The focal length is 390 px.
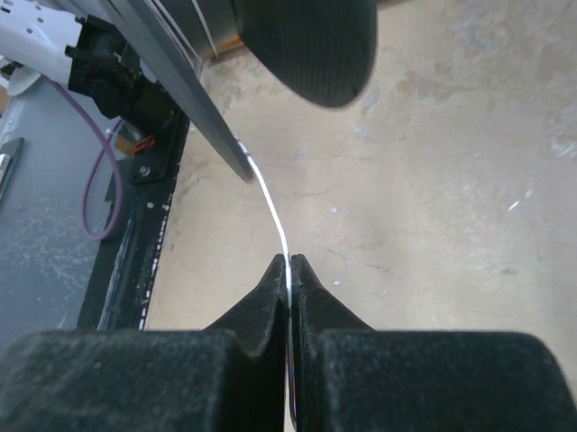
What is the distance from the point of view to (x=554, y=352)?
0.253m

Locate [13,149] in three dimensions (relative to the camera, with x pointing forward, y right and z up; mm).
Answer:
(768, -539, 130)

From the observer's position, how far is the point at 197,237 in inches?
17.89

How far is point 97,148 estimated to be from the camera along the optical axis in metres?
0.628

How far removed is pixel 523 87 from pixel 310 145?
0.666 feet

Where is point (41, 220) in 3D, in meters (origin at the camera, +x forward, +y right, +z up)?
(0.629, -0.398, -0.008)

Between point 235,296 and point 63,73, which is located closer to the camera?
point 235,296

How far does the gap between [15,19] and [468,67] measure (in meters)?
0.453

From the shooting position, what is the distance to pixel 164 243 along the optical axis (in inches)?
18.85

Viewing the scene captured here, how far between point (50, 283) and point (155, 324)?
0.222m

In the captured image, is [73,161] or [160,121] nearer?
[160,121]

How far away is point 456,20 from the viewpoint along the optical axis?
1.287 ft

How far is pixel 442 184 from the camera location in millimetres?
335

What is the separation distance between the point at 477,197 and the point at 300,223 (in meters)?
0.162

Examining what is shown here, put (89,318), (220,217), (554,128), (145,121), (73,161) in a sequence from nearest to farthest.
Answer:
(554,128) < (220,217) < (89,318) < (145,121) < (73,161)

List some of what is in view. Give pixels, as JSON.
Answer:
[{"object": "cable", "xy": [270, 202]}]

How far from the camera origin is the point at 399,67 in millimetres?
405

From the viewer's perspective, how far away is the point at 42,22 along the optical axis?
1.362 ft
